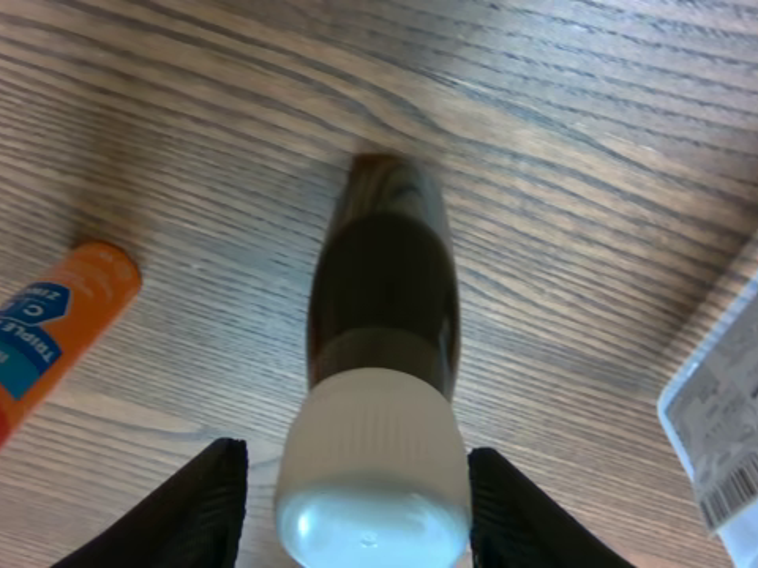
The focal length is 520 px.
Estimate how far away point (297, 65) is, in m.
0.15
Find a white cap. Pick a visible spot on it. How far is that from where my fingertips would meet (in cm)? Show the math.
Where the fingertips would meet: at (349, 467), depth ≈ 9.5 cm
White cap: at (375, 491), depth ≈ 6.6 cm
Ahead = object depth − fingertip depth = 6.6 − 9.5 = -2.9 cm
Right of the fingertips ≈ 0.4 cm
Down from the fingertips ≈ -0.7 cm
Straight-line distance = √(ahead² + right² + down²) = √((-2.9)² + 0.4² + (-0.7)²) = 3.0 cm
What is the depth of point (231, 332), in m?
0.20
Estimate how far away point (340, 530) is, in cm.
6.9
